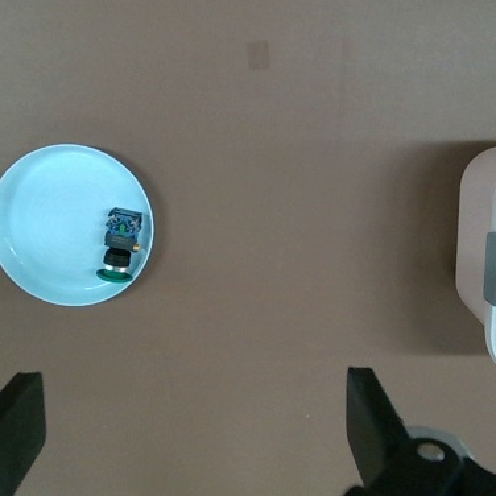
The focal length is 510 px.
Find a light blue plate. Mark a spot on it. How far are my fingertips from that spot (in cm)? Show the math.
Where the fingertips would meet: pixel (199, 378), depth ≈ 16.4 cm
Light blue plate: pixel (52, 202), depth ≈ 58.1 cm
Forward = object depth - fingertip depth = 58.1 - 16.4 = 41.7 cm
Right of the fingertips ≈ -19.3 cm
Down from the fingertips ≈ -4.3 cm
Total distance = √(forward² + right² + down²) = √(41.7² + (-19.3)² + (-4.3)²) = 46.2 cm
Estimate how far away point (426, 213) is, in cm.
58.8
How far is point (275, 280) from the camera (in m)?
0.599
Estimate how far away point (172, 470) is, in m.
0.634
